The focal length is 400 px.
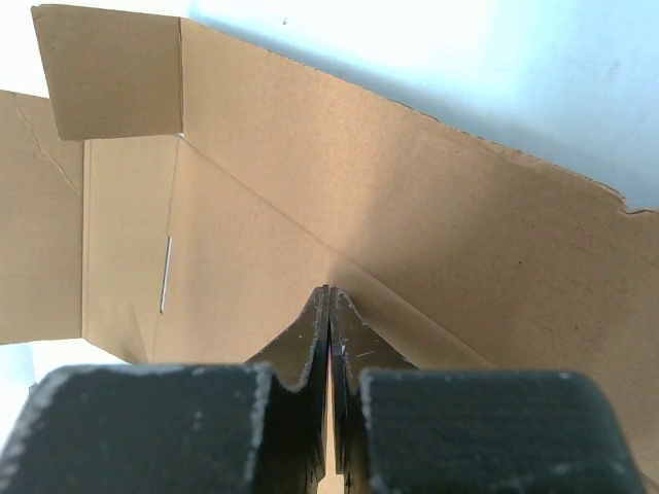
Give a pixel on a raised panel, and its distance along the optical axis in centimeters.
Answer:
[432,206], 11.5 centimeters

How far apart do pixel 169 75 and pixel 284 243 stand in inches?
4.09

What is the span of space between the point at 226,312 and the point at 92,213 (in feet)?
0.433

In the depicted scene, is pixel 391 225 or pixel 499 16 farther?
pixel 391 225

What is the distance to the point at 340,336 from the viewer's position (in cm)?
9.6

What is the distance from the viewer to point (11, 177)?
0.788 feet

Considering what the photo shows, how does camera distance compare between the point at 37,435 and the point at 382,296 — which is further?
the point at 382,296

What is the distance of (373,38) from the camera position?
131mm

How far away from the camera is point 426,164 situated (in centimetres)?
11.4

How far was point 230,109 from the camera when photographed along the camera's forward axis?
0.579ft

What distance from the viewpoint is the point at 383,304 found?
13.7 centimetres

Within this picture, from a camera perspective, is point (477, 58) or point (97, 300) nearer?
point (477, 58)

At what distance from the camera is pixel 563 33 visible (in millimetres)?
94

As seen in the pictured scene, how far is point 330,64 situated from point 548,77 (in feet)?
0.248

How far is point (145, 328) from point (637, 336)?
296 mm

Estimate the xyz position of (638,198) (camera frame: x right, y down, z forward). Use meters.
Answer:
(0.068, -0.012, 0.089)

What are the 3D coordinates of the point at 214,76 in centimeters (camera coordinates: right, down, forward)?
(-5.3, -7.7, 17.8)

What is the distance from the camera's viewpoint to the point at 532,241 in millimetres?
96
